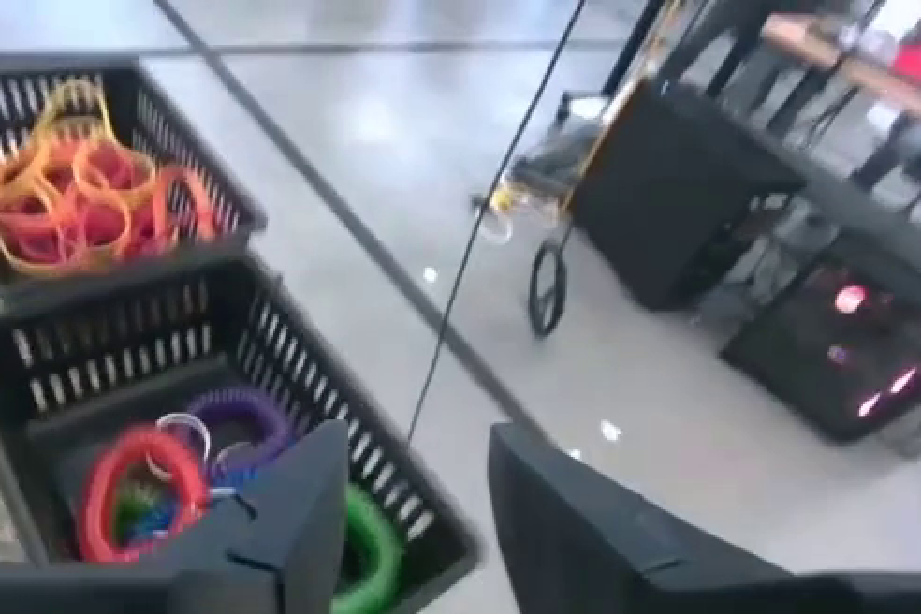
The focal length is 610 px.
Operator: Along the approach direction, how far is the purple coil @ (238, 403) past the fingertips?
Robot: 131 mm
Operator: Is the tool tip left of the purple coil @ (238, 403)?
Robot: no
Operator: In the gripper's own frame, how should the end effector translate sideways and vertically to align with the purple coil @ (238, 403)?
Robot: left: 66 mm, down: 56 mm
